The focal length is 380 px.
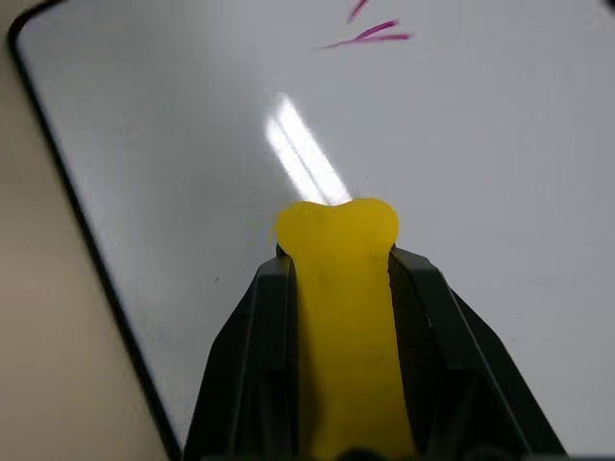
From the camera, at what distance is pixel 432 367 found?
6.5 cm

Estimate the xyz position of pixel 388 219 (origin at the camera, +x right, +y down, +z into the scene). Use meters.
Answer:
(0.023, -0.003, 0.102)

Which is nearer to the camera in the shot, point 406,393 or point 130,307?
point 406,393

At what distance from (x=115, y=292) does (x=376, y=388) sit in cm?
9.2

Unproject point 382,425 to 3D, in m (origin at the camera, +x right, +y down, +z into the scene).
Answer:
(0.017, 0.042, 0.080)

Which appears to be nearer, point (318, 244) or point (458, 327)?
point (458, 327)

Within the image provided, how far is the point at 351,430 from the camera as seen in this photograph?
0.262 feet

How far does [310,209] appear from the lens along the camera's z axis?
3.98 inches

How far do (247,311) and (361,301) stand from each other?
0.031 meters

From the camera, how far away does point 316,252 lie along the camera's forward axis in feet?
0.313

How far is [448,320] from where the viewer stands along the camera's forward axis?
0.068 m

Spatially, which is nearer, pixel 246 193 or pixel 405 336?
pixel 405 336

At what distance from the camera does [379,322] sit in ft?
0.294

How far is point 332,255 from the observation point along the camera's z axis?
0.313 feet

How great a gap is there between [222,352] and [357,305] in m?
0.038

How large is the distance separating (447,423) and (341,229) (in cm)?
5.0

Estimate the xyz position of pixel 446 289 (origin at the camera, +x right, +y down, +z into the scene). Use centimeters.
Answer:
(2.9, 1.2, 7.6)

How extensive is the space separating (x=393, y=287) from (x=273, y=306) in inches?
1.29

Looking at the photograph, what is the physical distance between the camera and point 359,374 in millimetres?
84

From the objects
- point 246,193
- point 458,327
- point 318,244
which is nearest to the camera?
point 458,327

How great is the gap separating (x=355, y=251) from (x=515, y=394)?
0.047 meters

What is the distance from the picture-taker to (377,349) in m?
0.087

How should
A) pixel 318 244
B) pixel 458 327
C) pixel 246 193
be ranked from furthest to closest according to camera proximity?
pixel 246 193 → pixel 318 244 → pixel 458 327
